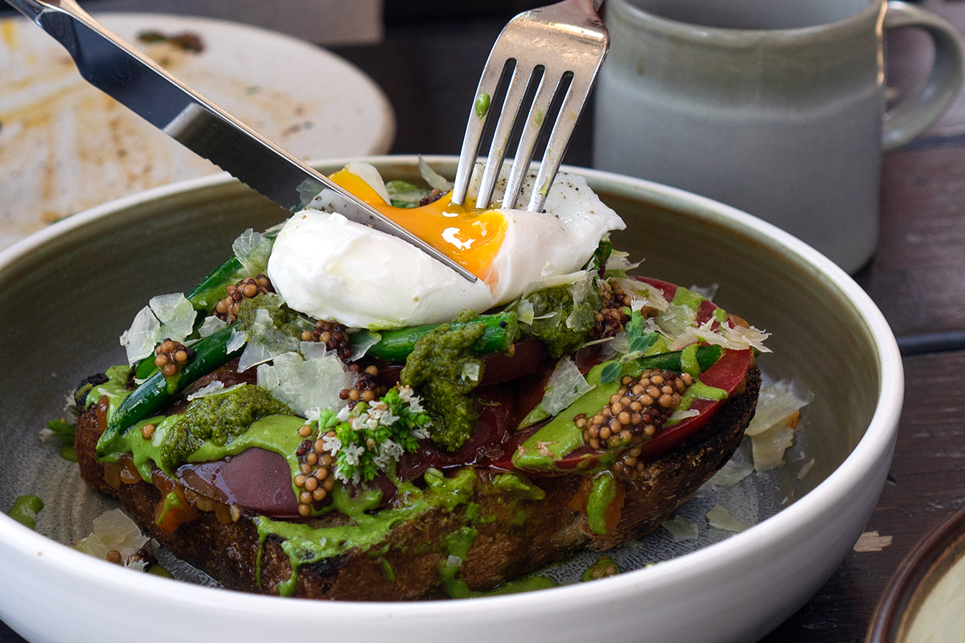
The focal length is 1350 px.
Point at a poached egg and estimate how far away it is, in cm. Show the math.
Pixel: (419, 280)
Edges: (268, 275), (622, 228)
Apparent size = √((622 − 268)² + (275 − 228)²) = 357 px
Physical size ≈ 7.8 cm
Depth = focal length × physical size / apparent size = 1350 × 7.8 / 357 = 29.5 cm
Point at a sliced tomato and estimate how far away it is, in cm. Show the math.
Pixel: (705, 407)
Edges: (648, 457), (749, 350)
Apparent size = √((749 − 648)² + (457 − 350)²) = 147 px
Physical size ≈ 3.2 cm
Depth = focal length × physical size / apparent size = 1350 × 3.2 / 147 = 29.4 cm
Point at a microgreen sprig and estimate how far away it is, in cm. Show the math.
Pixel: (373, 434)
Edges: (334, 456), (421, 407)
Apparent size = √((421 − 334)² + (456 − 407)²) = 100 px
Physical size ≈ 2.0 cm
Depth = focal length × physical size / apparent size = 1350 × 2.0 / 100 = 27.0 cm
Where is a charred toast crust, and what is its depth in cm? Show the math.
Pixel: (429, 530)
Edges: (158, 540), (728, 458)
Apparent size = √((728 − 158)² + (540 − 458)²) = 576 px
Physical size ≈ 12.2 cm
Depth = focal length × physical size / apparent size = 1350 × 12.2 / 576 = 28.6 cm
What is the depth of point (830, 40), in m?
0.365
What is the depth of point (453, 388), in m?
0.278
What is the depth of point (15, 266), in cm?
32.9
